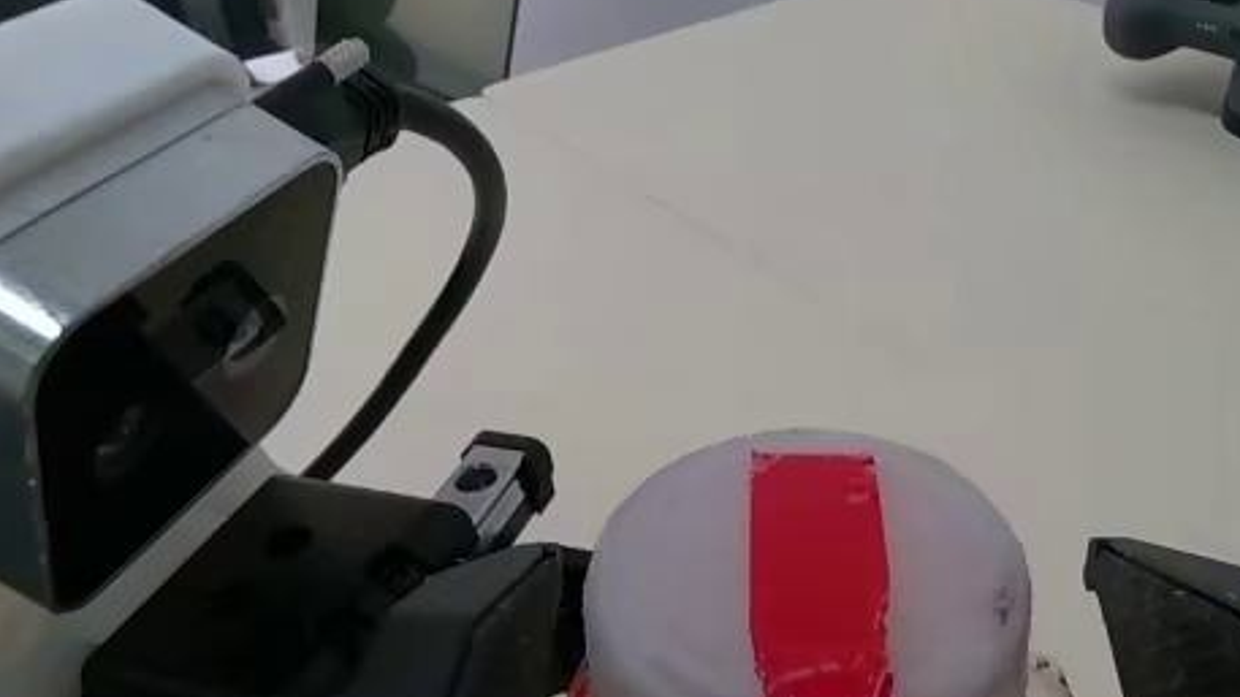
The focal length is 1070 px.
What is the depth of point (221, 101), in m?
0.104
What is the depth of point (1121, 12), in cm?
55.4
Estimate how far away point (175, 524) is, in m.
0.131
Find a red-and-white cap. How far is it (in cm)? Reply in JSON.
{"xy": [807, 598], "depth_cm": 8.9}
